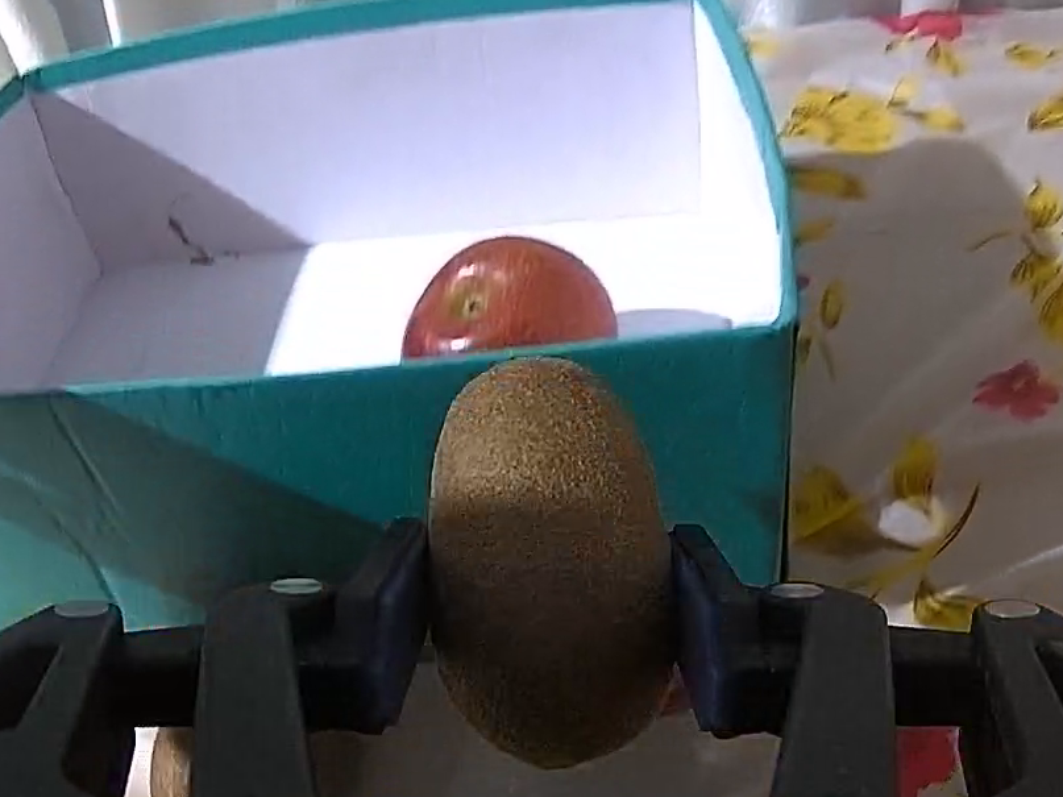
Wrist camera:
Operator: which way does the apple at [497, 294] move in the image to get to the brown fuzzy kiwi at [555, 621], up or down?
Robot: Down.
Operator: Moving the box at [137, 299] toward the apple: is that a move to the left or to the right in this view?
Robot: Right.
Operator: Keeping the box at [137, 299] where it is, which way must the brown fuzzy kiwi be moved to reach it, right or left?
Robot: Left.
Operator: If someone dragged the box at [137, 299] to the brown fuzzy kiwi, would that drag bring the object closer to the camera or farther from it?
Robot: Closer.
Operator: is a 4cm opening between the fingers too small for the brown fuzzy kiwi?
Robot: No.
Operator: To reach where the apple sits, must the brown fuzzy kiwi move closer to the camera or farther from the camera?
Robot: Farther.
